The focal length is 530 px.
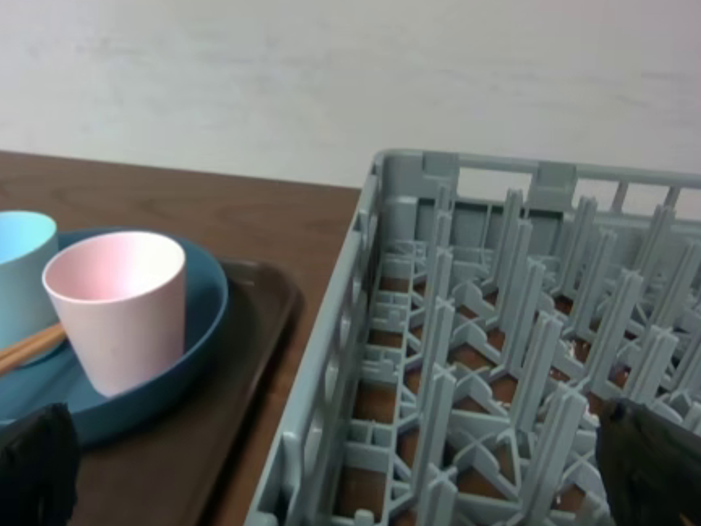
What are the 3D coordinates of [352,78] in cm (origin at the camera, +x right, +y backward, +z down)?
(0.1, -56.8, -20.1)

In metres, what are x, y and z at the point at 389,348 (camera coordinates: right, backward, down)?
(0.026, -0.358, 0.058)

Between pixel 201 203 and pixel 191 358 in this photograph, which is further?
pixel 201 203

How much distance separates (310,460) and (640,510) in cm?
14.1

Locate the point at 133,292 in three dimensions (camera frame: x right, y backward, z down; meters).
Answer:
(-0.136, -0.324, 0.018)

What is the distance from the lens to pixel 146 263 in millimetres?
317

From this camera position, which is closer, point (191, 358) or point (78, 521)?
point (78, 521)

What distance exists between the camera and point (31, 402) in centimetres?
30.9

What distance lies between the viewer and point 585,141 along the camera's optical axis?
1.829ft

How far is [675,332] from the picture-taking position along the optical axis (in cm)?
40.1

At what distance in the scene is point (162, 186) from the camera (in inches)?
23.98

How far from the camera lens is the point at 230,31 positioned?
56.7 centimetres

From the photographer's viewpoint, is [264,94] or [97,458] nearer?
[97,458]

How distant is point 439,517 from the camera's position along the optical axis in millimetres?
189

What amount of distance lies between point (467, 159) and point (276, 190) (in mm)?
251

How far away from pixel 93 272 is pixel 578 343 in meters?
0.337

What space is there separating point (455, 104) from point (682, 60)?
0.212 m

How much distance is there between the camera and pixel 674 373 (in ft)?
1.110

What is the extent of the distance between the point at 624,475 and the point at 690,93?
552 mm

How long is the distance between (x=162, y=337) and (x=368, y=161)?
377 mm

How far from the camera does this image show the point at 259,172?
641 mm

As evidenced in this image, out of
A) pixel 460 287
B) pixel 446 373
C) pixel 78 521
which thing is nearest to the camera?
pixel 446 373

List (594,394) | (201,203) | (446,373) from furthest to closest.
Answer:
(201,203), (594,394), (446,373)
